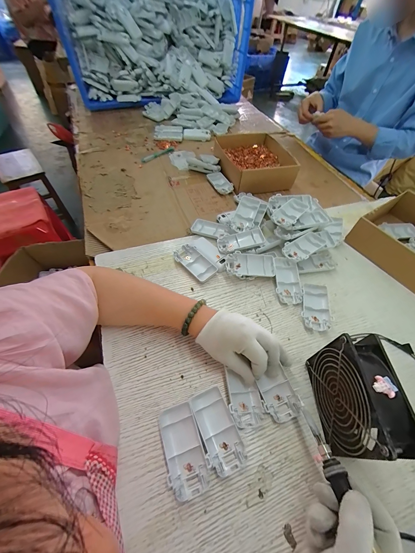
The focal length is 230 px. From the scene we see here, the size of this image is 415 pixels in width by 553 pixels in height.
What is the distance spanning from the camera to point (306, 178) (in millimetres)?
697

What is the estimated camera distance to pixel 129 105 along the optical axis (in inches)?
34.68

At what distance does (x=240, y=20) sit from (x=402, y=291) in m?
1.140

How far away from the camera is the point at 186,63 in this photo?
95.4cm

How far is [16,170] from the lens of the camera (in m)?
1.140

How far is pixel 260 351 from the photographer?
1.018 feet

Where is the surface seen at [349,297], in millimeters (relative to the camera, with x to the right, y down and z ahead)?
(274, 40, 444)

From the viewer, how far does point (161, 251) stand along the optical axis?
491 millimetres

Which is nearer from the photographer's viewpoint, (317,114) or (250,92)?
(317,114)

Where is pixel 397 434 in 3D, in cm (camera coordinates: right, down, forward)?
(18.4, 15.3, 22.4)

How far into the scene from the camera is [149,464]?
0.285 meters

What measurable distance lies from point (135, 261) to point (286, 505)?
43.3 cm

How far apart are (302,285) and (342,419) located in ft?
0.754

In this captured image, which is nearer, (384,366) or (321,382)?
(384,366)

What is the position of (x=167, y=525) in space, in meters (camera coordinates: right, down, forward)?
(-0.045, 0.275, 0.255)

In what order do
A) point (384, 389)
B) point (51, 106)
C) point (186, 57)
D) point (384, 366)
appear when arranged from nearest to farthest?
point (384, 389) < point (384, 366) < point (186, 57) < point (51, 106)

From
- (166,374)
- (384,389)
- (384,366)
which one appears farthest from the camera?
(166,374)

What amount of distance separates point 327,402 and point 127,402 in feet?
0.888

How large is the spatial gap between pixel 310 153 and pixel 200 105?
0.450m

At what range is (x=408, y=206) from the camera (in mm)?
553

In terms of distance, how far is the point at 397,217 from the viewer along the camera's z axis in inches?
22.67

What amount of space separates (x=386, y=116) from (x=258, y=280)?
83.3 centimetres

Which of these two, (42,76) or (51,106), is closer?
(42,76)
